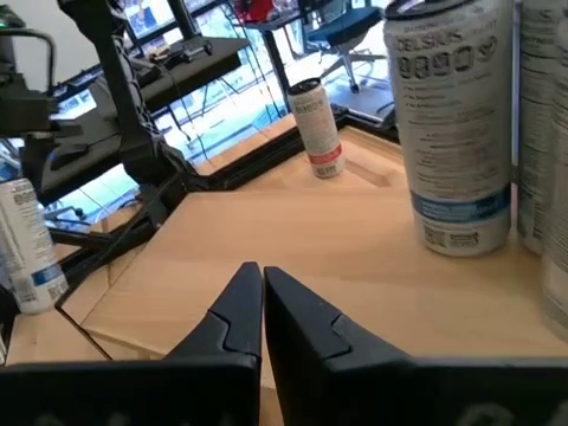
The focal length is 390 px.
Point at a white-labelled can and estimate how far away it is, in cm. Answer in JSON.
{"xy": [14, 220], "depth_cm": 42.4}
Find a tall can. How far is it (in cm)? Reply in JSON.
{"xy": [546, 36], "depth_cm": 15.8}
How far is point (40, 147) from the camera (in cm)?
44.5
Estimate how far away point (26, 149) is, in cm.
44.2
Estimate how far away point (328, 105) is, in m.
0.58
